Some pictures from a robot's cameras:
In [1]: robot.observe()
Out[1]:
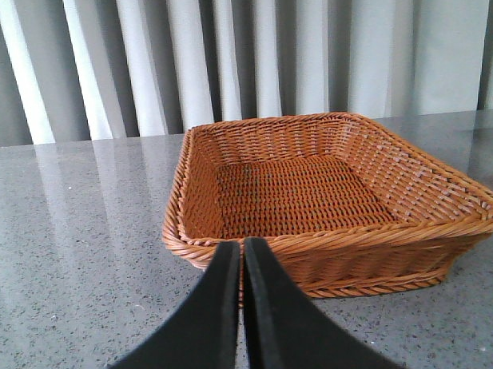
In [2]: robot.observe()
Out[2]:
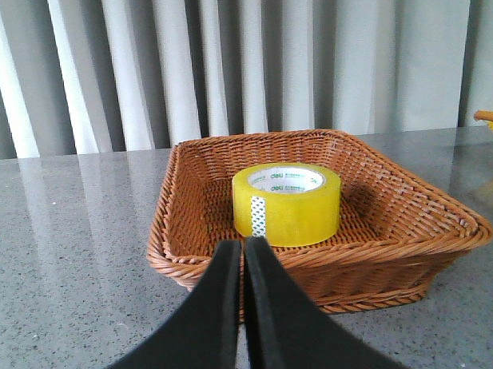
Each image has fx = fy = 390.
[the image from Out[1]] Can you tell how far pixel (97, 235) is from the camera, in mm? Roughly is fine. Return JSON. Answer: {"answer_mm": 402}
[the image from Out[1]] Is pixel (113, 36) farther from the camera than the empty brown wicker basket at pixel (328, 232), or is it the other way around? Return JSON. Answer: {"answer": "pixel (113, 36)"}
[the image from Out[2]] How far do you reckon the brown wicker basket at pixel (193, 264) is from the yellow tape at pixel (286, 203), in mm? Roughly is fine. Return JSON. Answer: {"answer_mm": 130}
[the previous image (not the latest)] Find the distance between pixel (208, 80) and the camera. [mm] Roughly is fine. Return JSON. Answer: {"answer_mm": 734}
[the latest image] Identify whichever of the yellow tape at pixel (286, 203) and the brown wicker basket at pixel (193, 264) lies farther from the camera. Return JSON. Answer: {"answer": "yellow tape"}
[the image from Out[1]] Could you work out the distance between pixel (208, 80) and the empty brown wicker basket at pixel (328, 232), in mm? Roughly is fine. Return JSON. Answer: {"answer_mm": 552}
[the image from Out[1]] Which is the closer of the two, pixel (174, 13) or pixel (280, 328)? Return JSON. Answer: {"answer": "pixel (280, 328)"}
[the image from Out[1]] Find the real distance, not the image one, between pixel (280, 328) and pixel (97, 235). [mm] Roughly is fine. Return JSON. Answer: {"answer_mm": 369}
